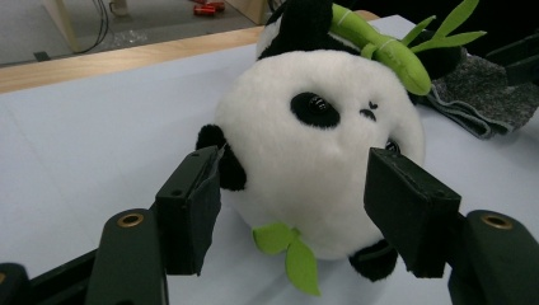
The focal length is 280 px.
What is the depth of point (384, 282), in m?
0.19
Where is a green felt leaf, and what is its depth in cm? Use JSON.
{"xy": [301, 271], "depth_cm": 14.5}
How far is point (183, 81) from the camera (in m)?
0.29
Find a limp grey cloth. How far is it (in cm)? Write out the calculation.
Location: (491, 107)
Edge pixels: (464, 126), (500, 67)
Apparent size = sqrt((500 - 464)^2 + (126 - 67)^2) = 69 px
Real size: about 8.0 cm
Distance from the camera = focal length * real size / apparent size = 280 * 8.0 / 69 = 32.5 cm
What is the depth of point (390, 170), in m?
0.08
